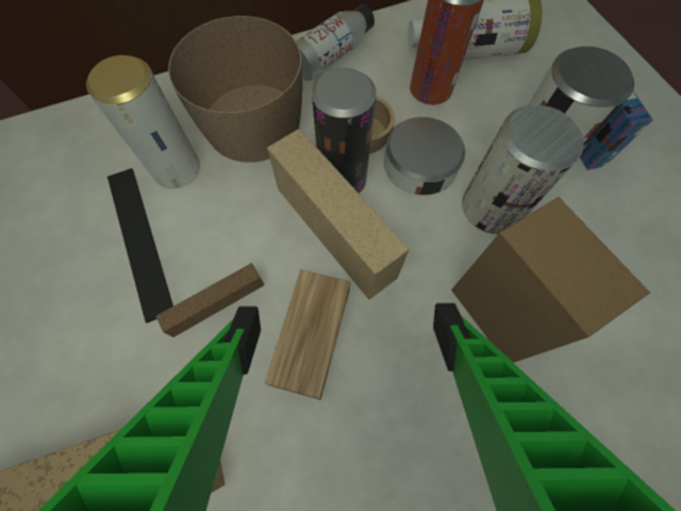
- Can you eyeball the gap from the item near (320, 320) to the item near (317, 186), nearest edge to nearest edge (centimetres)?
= 1
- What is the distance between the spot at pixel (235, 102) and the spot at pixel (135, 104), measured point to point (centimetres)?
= 17
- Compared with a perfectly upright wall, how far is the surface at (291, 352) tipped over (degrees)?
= 90
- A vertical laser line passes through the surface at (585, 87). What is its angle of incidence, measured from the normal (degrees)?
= 0
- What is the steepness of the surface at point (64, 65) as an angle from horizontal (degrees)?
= 90
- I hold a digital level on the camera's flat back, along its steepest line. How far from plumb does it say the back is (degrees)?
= 67
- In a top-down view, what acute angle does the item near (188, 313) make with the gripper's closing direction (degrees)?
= 32
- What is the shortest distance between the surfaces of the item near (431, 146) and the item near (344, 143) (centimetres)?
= 2
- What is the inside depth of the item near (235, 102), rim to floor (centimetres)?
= 8
